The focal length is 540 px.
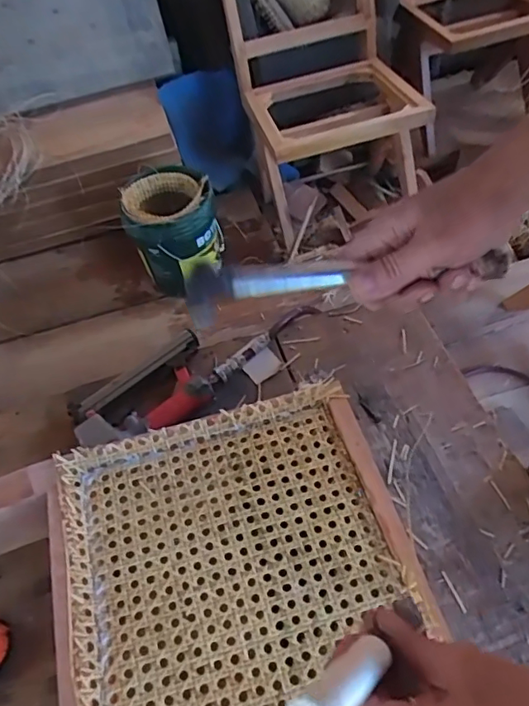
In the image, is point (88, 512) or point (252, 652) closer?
point (252, 652)

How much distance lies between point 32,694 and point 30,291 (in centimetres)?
129.9

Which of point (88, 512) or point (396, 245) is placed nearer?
point (396, 245)

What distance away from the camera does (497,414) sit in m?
1.454

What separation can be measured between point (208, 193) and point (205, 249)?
0.165 m

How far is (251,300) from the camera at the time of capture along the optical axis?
1.743 meters

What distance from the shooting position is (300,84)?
180.4cm

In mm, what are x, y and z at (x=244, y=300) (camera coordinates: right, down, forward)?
(-66, -171, 1759)

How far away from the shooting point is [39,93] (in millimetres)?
1499

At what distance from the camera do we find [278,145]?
1608mm

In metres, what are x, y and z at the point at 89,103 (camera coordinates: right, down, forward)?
(-0.521, -0.743, 1.615)

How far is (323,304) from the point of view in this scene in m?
1.725

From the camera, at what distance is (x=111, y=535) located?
49.2cm

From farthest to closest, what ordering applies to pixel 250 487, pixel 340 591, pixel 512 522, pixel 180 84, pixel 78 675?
pixel 180 84 > pixel 512 522 > pixel 250 487 > pixel 340 591 > pixel 78 675

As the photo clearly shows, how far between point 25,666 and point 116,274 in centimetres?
135.1

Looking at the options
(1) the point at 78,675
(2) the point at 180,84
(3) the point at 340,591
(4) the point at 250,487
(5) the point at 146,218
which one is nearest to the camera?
(1) the point at 78,675

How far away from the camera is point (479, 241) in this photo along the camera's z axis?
361 millimetres

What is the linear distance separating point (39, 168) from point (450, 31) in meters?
1.740

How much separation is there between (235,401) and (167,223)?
3.014ft

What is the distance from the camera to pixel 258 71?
5.775ft

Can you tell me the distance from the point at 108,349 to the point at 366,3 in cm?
147.8

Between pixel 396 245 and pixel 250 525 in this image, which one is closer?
pixel 396 245

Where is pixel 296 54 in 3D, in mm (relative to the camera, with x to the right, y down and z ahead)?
(103, -965, 1753)
